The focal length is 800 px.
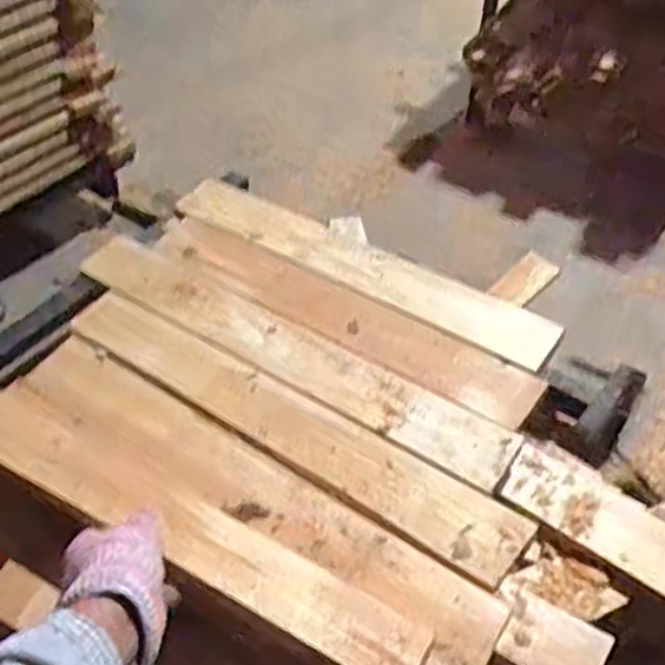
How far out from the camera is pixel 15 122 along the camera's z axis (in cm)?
173.8

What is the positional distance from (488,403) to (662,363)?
112.3 cm

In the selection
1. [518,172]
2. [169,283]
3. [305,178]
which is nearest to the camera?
[169,283]

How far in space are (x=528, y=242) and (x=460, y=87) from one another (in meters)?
0.826

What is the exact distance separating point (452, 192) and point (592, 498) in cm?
153.6

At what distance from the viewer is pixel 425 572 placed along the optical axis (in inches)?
26.21

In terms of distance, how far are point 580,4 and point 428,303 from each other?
1.542 metres

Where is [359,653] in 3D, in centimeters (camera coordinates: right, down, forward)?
(2.0, 23.9, 59.2)

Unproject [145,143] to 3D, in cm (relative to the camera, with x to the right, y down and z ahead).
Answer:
(-52.8, -53.4, 227.4)

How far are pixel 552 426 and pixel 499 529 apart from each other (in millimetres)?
844

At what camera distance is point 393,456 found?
752 millimetres

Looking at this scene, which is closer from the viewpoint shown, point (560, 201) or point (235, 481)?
point (235, 481)

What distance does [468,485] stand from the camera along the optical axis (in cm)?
72.9

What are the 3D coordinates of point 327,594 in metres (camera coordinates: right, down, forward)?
(-0.004, 0.205, 0.622)

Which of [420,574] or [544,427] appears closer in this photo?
[420,574]

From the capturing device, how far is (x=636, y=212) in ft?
7.216

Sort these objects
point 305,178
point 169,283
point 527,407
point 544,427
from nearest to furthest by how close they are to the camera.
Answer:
point 527,407 → point 169,283 → point 544,427 → point 305,178

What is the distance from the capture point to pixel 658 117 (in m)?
2.120

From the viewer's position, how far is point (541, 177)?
2.211 metres

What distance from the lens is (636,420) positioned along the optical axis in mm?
1649

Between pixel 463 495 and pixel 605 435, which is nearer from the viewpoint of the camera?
pixel 463 495

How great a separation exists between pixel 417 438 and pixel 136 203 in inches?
63.12

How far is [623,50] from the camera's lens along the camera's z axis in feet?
7.001
